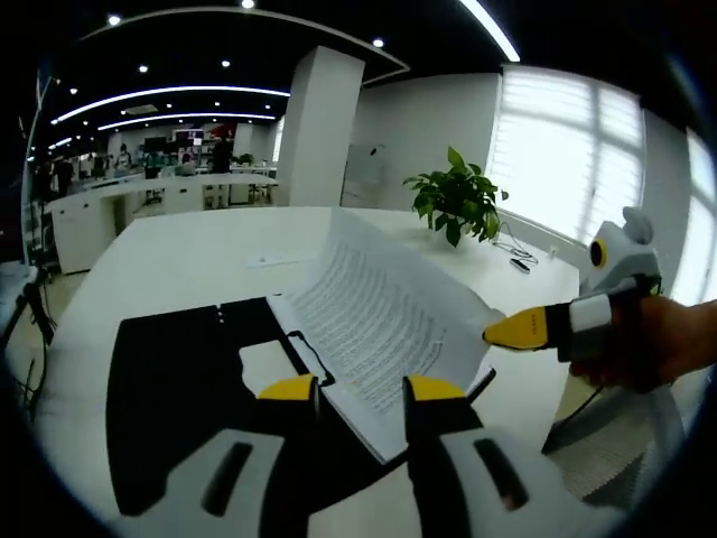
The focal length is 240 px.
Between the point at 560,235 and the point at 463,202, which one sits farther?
the point at 560,235

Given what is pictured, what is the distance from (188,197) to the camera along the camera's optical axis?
1672 mm

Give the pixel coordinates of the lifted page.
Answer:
(380, 313)

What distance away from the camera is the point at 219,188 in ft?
12.293

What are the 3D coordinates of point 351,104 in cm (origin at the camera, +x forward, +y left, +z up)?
(252.3, 12.8, 212.5)

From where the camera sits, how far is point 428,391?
3.38 inches

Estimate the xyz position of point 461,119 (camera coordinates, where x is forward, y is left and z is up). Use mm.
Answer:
(2219, -1190, 1783)

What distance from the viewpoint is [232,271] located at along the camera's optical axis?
43.1 cm

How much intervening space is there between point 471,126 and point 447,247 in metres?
2.217

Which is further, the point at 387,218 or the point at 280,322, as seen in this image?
the point at 387,218

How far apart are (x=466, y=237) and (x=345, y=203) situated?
309.1 centimetres

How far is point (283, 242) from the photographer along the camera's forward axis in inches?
24.69

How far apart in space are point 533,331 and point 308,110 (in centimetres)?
296.1

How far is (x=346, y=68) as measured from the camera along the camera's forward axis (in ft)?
7.256

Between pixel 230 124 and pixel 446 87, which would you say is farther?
pixel 230 124

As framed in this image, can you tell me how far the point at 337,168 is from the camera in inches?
114.15

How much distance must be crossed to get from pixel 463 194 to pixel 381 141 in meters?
2.947

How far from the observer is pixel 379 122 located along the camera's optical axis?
3.210m
